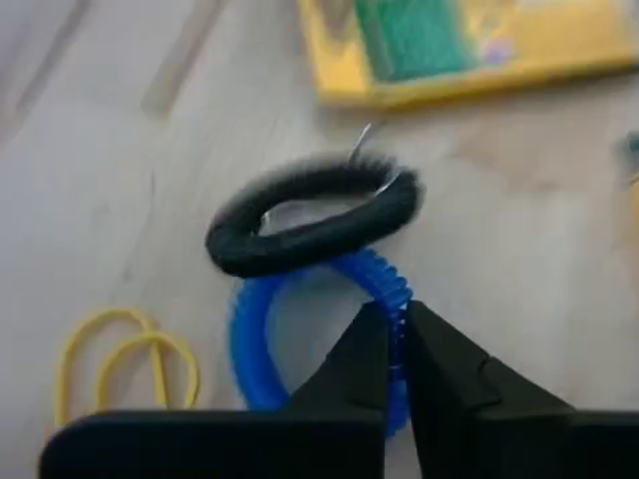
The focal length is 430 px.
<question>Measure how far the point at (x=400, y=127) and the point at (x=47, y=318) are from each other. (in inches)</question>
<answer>About 4.6 inches</answer>
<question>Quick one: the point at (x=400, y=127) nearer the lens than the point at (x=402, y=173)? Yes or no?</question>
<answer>No</answer>
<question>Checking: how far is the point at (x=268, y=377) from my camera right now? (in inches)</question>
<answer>About 4.3 inches</answer>
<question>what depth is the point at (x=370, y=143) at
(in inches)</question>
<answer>About 5.3 inches</answer>
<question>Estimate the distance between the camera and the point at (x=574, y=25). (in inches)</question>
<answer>About 5.3 inches</answer>
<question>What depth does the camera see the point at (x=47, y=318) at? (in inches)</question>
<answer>About 4.8 inches</answer>
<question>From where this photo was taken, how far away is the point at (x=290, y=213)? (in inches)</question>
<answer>About 5.0 inches</answer>
